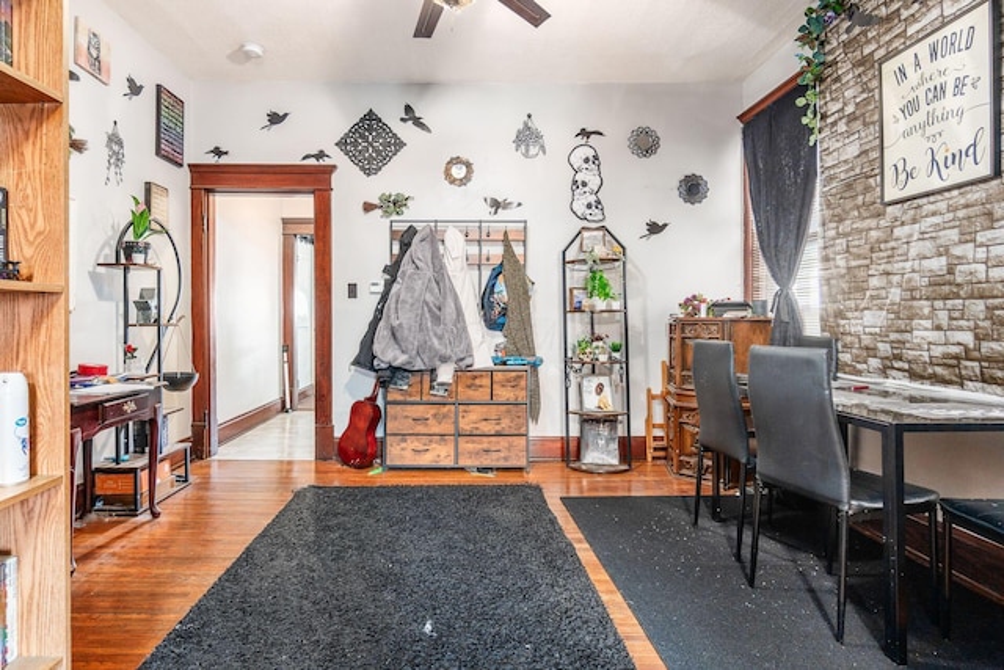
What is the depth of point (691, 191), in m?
4.234
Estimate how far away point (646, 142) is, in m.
4.227
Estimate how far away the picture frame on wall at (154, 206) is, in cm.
368.4
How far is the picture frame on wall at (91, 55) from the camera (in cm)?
304.5
